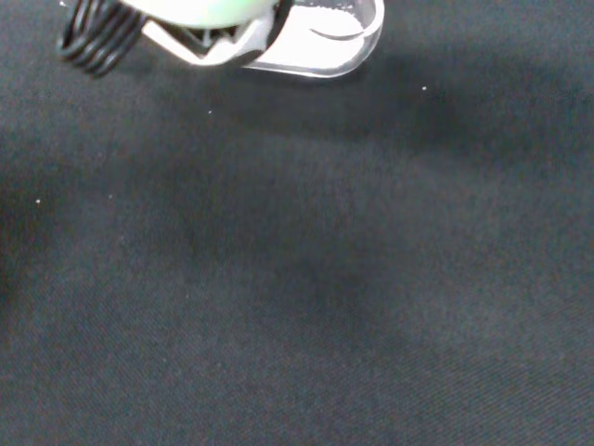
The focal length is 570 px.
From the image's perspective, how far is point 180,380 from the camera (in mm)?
133

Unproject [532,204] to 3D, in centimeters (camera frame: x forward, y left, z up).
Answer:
(15.0, -6.1, 0.5)

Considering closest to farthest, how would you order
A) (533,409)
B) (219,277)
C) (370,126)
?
(533,409), (219,277), (370,126)

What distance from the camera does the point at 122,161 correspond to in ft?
0.551

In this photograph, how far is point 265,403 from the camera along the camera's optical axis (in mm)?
129

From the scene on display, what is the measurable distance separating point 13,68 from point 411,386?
16.3 cm

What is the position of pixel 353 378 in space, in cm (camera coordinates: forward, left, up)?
(13.1, -1.2, -3.6)

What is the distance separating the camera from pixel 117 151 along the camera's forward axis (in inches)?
6.69

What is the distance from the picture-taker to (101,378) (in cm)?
13.5

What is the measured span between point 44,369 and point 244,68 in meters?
0.106

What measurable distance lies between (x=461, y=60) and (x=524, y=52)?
0.020m

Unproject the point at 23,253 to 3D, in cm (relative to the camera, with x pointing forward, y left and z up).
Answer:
(15.4, 7.4, -0.8)

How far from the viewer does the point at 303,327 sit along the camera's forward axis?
0.138 m

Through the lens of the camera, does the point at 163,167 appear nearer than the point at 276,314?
No

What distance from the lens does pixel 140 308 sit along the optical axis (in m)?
0.143

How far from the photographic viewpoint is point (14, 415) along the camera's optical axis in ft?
0.433

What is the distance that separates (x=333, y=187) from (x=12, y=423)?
3.84 inches

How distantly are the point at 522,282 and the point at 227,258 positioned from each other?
0.074 m

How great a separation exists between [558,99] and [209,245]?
0.360 feet

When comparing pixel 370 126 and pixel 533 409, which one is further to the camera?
pixel 370 126

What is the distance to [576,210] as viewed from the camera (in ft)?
0.488

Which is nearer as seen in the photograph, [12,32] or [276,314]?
[276,314]

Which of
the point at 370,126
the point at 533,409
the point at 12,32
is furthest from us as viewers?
the point at 12,32
